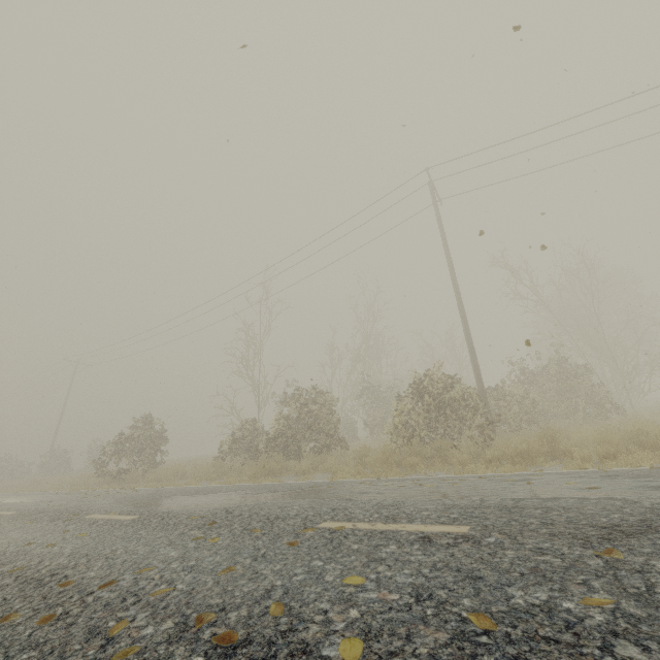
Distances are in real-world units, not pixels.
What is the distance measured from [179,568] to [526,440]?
25.4 feet

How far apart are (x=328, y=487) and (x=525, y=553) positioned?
14.0 ft

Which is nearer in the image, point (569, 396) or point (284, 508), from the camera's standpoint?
point (284, 508)

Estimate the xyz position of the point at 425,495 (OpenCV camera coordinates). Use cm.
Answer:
(124, 216, 430)

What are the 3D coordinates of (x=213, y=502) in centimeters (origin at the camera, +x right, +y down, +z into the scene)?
(-201, 299, 571)

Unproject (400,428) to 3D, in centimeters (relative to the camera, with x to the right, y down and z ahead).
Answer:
(220, 307, 1029)

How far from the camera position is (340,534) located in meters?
3.06

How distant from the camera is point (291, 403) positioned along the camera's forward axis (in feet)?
49.5

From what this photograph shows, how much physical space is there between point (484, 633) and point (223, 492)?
263 inches

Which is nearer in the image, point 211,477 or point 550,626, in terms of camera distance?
point 550,626

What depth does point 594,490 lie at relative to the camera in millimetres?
3582

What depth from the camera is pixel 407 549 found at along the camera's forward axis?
252 cm

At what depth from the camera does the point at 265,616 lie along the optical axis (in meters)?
1.85

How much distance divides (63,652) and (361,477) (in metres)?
6.57

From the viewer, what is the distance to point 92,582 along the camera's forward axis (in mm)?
2709

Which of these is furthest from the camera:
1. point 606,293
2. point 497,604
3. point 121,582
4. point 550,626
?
point 606,293

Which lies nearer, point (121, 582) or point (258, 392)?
point (121, 582)

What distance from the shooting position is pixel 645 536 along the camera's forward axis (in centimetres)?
221

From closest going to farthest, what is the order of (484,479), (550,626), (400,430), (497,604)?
(550,626)
(497,604)
(484,479)
(400,430)

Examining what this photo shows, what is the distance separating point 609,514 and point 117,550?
472 centimetres

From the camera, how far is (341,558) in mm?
2508

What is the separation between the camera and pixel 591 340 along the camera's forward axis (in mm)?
19328
